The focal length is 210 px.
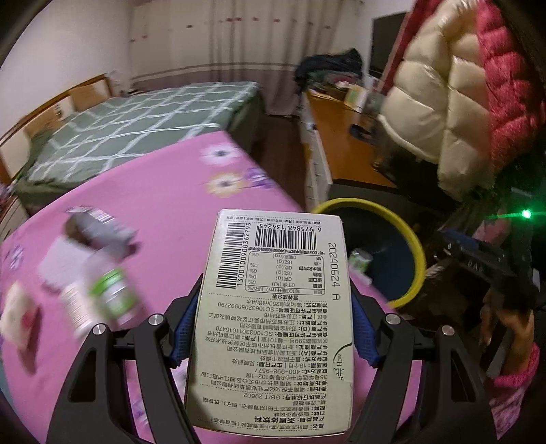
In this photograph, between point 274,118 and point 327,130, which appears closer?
point 327,130

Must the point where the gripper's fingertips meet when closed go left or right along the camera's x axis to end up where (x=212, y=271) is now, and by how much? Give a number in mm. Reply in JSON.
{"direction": "left", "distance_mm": 29}

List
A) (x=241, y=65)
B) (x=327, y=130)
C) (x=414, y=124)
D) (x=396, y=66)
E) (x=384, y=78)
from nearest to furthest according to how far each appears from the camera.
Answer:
(x=414, y=124)
(x=396, y=66)
(x=384, y=78)
(x=327, y=130)
(x=241, y=65)

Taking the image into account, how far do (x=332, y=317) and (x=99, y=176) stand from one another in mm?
465

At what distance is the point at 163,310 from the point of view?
0.192 metres

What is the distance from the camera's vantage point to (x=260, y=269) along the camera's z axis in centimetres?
10.1

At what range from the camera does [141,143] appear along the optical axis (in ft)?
2.730

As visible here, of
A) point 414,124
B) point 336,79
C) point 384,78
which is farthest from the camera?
point 336,79

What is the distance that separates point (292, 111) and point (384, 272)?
2843mm

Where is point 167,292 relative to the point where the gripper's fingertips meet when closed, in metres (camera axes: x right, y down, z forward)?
(-0.116, 0.041, 0.076)

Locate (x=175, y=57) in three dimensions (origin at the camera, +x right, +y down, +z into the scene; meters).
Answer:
(-1.376, -2.427, 2.078)

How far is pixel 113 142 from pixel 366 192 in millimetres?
1322

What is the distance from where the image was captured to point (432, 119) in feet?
1.052

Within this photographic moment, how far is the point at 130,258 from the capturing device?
23.0 cm

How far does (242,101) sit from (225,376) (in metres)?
1.599

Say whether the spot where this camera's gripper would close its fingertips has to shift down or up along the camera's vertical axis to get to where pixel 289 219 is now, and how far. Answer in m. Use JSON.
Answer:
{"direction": "up", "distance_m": 0.038}

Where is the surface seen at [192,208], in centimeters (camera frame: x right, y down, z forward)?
(-11.6, -2.4, 29.7)

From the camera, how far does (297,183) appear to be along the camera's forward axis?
1.701m

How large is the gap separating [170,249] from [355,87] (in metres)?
1.809

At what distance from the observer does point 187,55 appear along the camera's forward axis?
2083mm

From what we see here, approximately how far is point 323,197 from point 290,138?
176.0 centimetres

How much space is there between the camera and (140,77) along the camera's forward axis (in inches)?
86.87

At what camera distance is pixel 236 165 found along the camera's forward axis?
0.369 metres

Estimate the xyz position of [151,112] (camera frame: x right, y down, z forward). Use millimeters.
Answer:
(-899, -842, 1224)

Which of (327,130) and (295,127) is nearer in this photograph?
(327,130)

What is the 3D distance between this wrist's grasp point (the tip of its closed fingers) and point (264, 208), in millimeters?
186

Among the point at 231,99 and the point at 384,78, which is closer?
the point at 384,78
